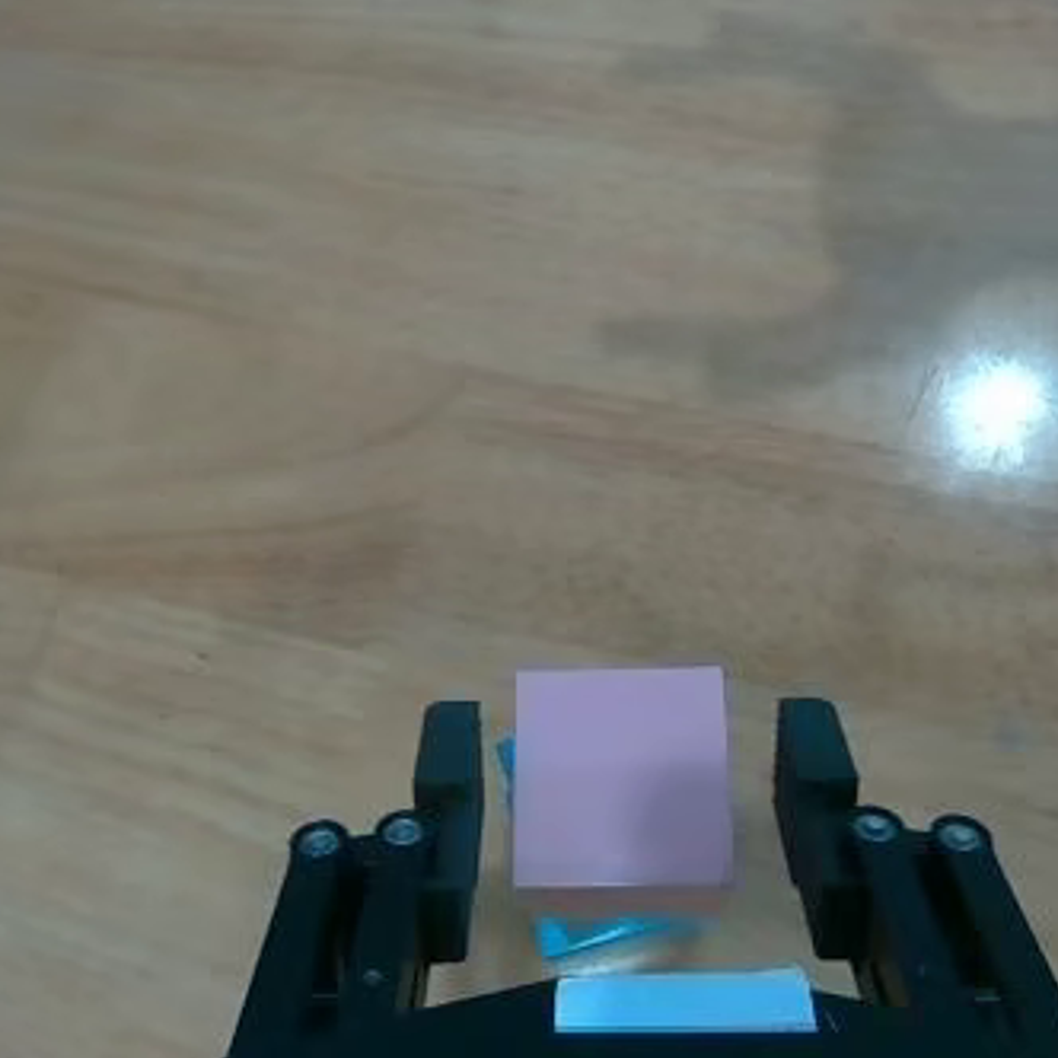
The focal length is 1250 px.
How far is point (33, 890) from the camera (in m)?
0.255
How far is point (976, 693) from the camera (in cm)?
25.9
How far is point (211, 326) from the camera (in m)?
0.320
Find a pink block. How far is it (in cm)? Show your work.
Location: (619, 817)
Edges: (519, 796), (729, 791)
Size in pixels = √((729 − 519)² + (796 − 791)²) = 210 px
Actual size ≈ 2.8 cm
Distance from the camera = focal length × actual size / size in pixels = 1250 × 2.8 / 210 = 16.7 cm
